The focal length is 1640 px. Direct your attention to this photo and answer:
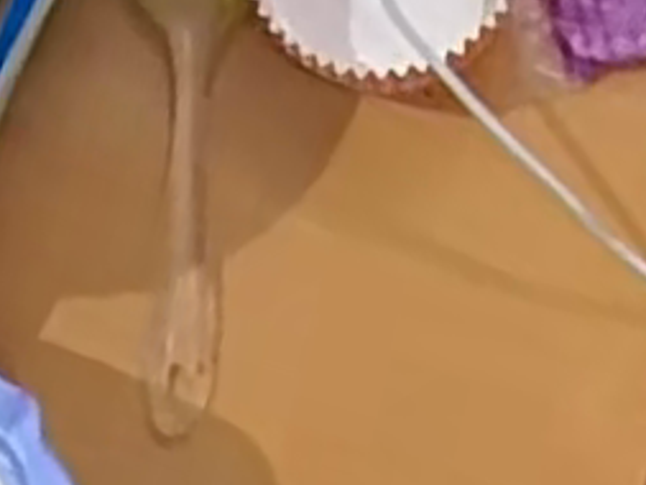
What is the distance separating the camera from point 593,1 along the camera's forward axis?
54.2 cm

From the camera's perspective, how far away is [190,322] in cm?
52.4

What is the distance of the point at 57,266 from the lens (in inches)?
20.77

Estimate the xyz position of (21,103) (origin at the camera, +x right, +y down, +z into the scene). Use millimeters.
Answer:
(-98, -45, 543)

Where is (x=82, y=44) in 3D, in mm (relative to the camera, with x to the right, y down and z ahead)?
(-79, -66, 551)

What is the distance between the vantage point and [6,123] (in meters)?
0.539

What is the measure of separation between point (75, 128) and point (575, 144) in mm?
163

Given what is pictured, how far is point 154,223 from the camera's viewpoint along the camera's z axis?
0.535 metres

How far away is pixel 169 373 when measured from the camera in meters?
0.518

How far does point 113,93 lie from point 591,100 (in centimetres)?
15.7

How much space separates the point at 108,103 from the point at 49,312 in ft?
0.241

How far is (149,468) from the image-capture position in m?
0.509

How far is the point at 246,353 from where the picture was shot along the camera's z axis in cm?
52.2

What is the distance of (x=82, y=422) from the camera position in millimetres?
511

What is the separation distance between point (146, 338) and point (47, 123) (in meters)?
0.080

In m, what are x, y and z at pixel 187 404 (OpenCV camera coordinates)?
(-0.042, 0.050, 0.515)

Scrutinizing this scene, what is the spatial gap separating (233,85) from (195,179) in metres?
0.035

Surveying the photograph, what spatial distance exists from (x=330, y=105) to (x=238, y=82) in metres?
0.032
